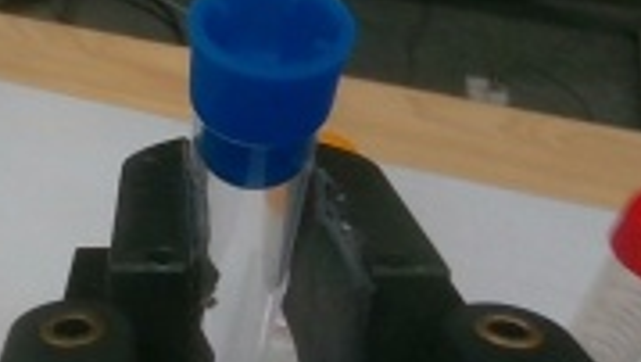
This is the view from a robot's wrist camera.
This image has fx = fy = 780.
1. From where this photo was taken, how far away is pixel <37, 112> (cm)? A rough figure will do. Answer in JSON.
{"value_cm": 38}
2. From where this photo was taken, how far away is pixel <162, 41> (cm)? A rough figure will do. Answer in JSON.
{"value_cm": 163}
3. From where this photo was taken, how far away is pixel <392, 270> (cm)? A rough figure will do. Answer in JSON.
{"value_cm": 8}
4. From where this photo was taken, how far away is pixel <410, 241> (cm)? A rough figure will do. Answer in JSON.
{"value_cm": 8}
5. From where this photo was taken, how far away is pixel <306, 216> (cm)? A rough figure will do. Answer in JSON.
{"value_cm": 9}
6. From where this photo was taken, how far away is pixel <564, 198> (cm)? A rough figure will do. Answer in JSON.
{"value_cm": 41}
